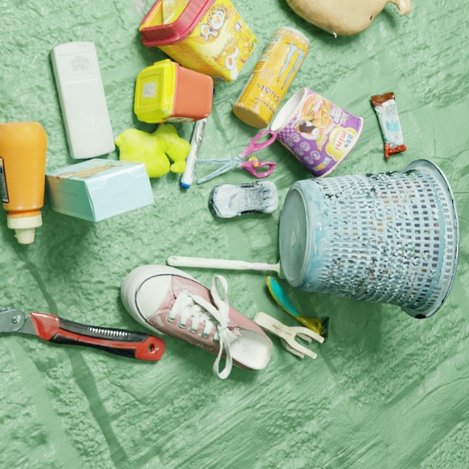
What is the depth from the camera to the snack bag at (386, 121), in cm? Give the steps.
Opposite edges: (381, 94), (396, 153)
Actual span across the line of sight: about 9.7 cm
Span in pixels = sqrt((396 - 381)^2 + (153 - 94)^2) = 61 px
Focal length: about 810 px
Depth = focal length * actual span / span in pixels = 810 * 9.7 / 61 = 128.8 cm
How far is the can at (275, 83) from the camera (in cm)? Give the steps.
Opposite edges: (298, 30), (246, 124)
Actual span across the line of sight: about 15.5 cm
Span in pixels = sqrt((298 - 246)^2 + (124 - 30)^2) = 107 px
Depth = focal length * actual span / span in pixels = 810 * 15.5 / 107 = 117.3 cm
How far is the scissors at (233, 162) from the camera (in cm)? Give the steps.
Opposite edges: (199, 179), (272, 172)
Actual span across the line of sight: about 10.3 cm
Span in pixels = sqrt((272 - 199)^2 + (179 - 172)^2) = 73 px
Depth = focal length * actual span / span in pixels = 810 * 10.3 / 73 = 114.3 cm
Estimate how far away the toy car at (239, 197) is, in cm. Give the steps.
Opposite edges: (209, 203), (278, 196)
Actual span across the line of sight: about 9.8 cm
Span in pixels = sqrt((278 - 209)^2 + (203 - 196)^2) = 69 px
Depth = focal length * actual span / span in pixels = 810 * 9.8 / 69 = 115.0 cm
